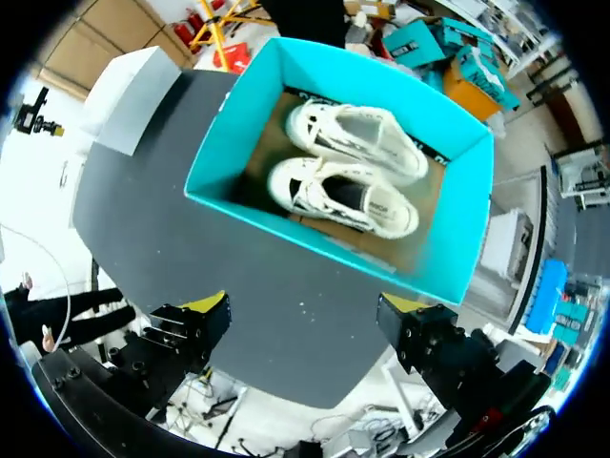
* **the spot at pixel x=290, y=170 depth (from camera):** 0.299 meters
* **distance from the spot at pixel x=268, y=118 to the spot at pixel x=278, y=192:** 0.170 meters
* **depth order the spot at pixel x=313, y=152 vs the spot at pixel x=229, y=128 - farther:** the spot at pixel x=313, y=152
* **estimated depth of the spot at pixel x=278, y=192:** 0.312 meters
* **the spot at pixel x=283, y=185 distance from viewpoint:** 0.307 meters
